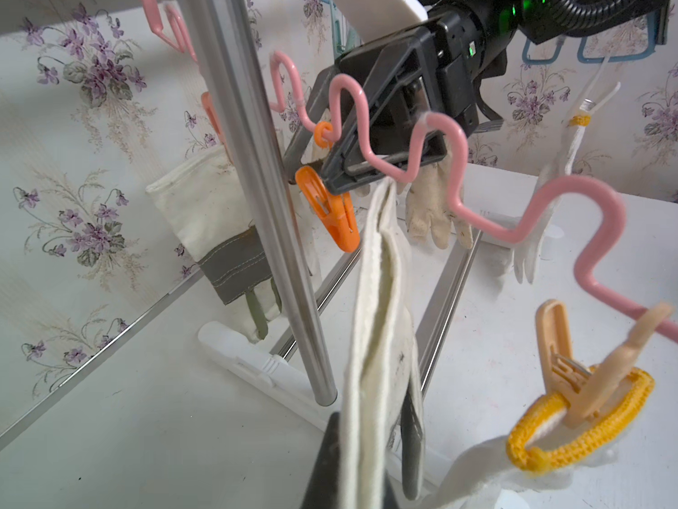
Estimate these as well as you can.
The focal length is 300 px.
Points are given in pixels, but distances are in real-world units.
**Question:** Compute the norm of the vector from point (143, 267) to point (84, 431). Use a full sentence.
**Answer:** The actual distance between point (143, 267) and point (84, 431) is close to 220 millimeters.

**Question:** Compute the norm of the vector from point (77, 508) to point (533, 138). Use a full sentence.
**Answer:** The actual distance between point (77, 508) and point (533, 138) is close to 924 millimeters.

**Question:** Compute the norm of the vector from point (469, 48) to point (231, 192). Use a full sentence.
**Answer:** The actual distance between point (469, 48) and point (231, 192) is close to 222 millimeters.

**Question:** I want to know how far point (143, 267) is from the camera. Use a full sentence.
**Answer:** Along the camera's viewing axis, point (143, 267) is 500 millimeters out.

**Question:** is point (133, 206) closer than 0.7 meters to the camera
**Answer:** Yes.

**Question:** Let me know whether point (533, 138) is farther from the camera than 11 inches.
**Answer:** Yes.

